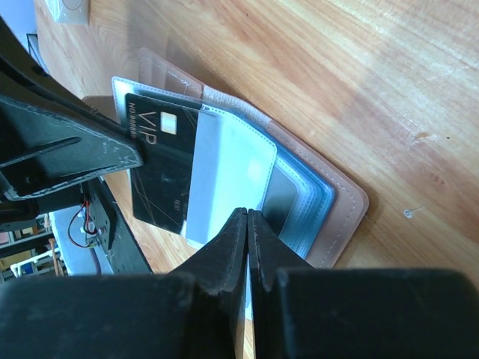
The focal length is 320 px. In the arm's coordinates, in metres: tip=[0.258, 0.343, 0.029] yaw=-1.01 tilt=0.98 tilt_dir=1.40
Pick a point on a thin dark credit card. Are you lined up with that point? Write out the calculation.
Thin dark credit card: pixel (162, 121)
Going straight down, the gripper lands at: (270, 205)
Gap right in the picture: about -0.051 m
Gap up in the picture: about 0.040 m
Picture right, in the arm's axes = (cos(yaw), sin(yaw)) = (cos(-1.01), sin(-1.01)) = (0.532, -0.847)
Picture up, in the arm's axes = (-sin(yaw), cos(yaw)) = (0.847, 0.532)
Move = gap right * picture right + gap up * picture up = -0.051 * (0.532, -0.847) + 0.040 * (0.847, 0.532) = (0.007, 0.064) m
Goal = tip + move = (0.258, 0.343) + (0.007, 0.064) = (0.265, 0.407) m
Distance to move = sqrt(0.007^2 + 0.064^2) = 0.064 m
Lined up (within 0.02 m)? 0.064 >= 0.02, so no
